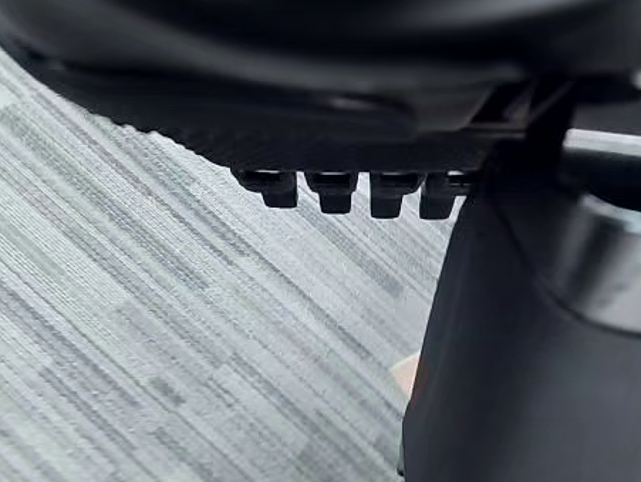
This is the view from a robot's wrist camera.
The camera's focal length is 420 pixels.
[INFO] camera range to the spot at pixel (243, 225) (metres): 0.661
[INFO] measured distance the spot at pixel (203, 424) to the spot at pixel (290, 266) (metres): 0.243
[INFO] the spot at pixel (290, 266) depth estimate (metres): 0.650
